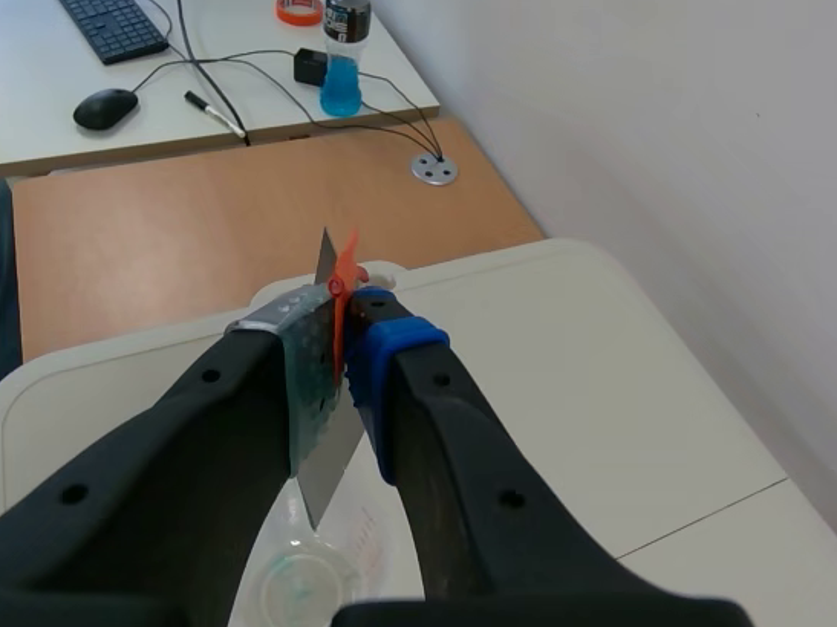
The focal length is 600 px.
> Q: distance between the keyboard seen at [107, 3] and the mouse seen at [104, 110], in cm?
32.0 centimetres
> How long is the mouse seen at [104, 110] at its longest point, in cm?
9.6 centimetres
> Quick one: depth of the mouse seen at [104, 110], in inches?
34.6 inches
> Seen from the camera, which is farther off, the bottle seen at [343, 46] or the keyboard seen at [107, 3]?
the keyboard
